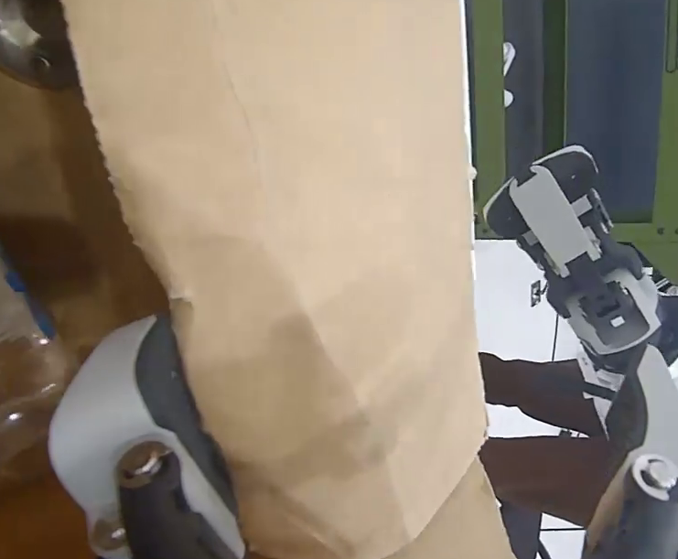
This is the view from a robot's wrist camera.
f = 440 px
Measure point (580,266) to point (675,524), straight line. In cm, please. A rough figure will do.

16 cm

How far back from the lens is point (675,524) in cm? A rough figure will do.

6 cm

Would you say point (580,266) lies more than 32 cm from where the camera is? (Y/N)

N

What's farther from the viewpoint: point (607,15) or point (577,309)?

point (607,15)

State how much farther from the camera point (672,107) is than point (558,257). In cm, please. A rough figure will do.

39 cm

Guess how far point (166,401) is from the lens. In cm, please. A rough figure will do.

9 cm

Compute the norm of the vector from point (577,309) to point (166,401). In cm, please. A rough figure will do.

21 cm

